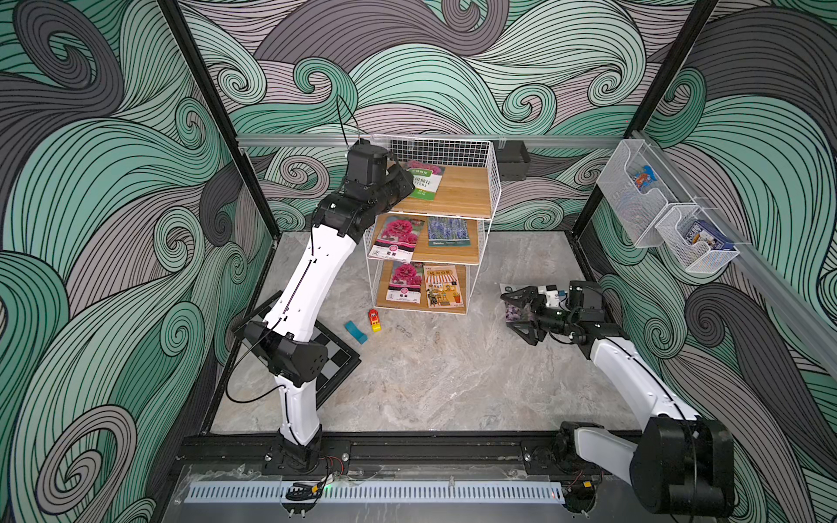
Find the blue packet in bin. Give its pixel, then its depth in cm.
(698, 230), 68.7 cm
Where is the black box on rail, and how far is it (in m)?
(513, 160), 0.975 m
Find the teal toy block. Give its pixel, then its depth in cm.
(349, 325), 97.7 cm
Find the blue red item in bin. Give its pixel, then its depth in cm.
(647, 176), 84.1 cm
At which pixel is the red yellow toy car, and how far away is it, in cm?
(373, 315), 97.8 cm
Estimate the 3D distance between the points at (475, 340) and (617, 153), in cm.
66.9
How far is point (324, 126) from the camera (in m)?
0.96
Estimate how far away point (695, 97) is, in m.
0.76
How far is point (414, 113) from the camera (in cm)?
90.6
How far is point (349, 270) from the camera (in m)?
1.12
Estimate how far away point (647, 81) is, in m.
0.85
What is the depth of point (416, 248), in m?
0.85
